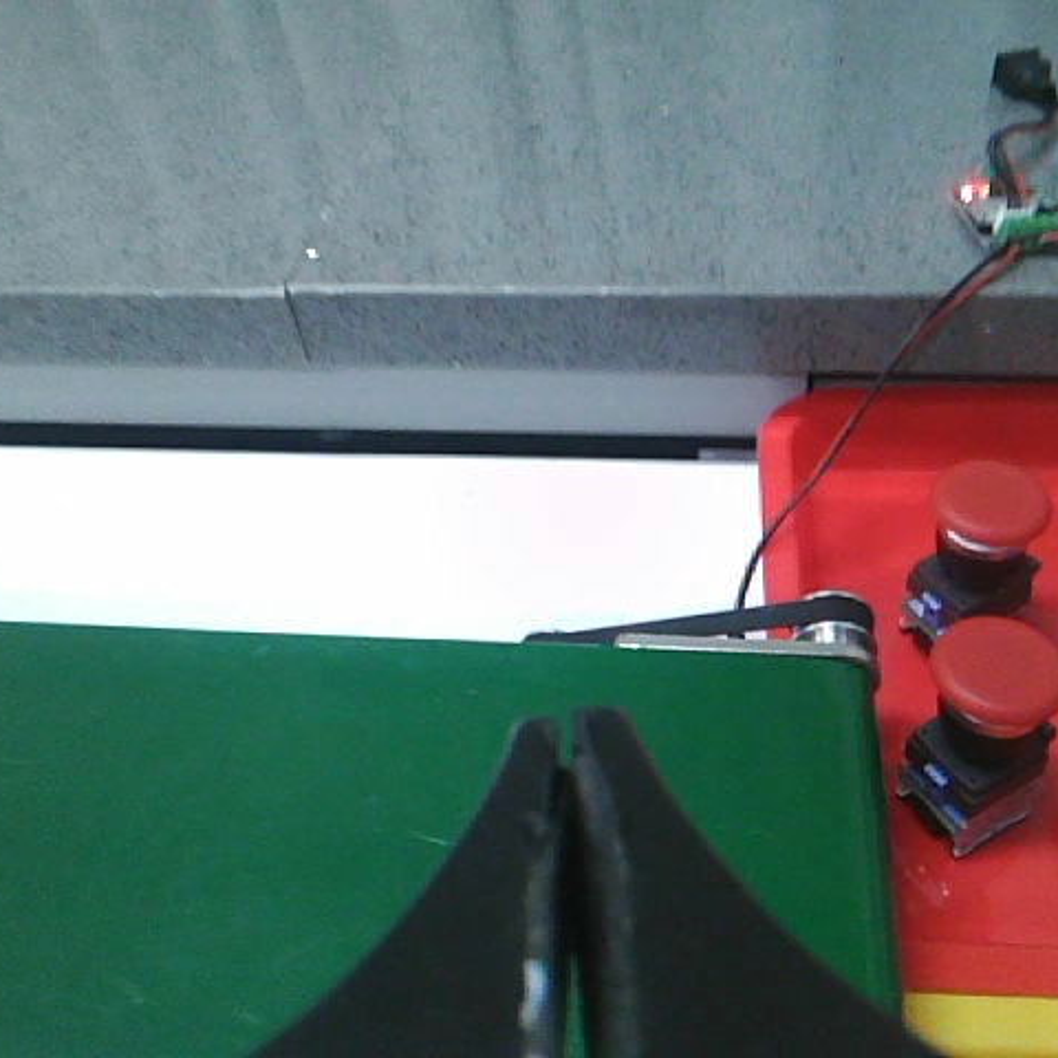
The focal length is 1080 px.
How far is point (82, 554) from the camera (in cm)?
49.2
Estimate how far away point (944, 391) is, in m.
0.461
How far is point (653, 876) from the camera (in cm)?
8.1
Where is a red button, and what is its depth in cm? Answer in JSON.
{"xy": [999, 671], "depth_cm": 30.9}
